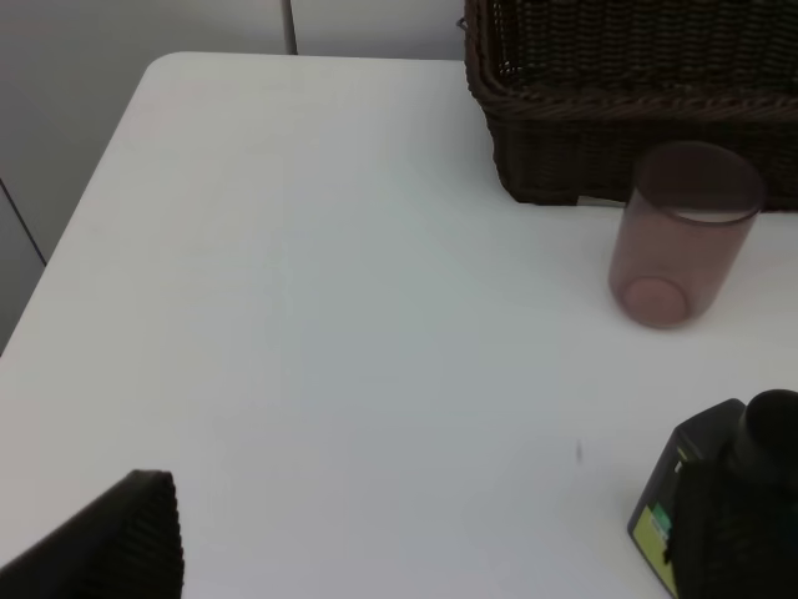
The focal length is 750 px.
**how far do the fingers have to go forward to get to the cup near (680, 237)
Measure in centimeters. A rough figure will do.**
About 27 centimeters, forward only.

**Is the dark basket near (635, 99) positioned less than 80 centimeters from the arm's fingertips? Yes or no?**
yes

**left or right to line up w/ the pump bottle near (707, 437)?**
Pretty sure it's right.

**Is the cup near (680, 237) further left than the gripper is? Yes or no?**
no

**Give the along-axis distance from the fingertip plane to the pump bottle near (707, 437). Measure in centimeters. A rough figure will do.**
Still 15 centimeters.

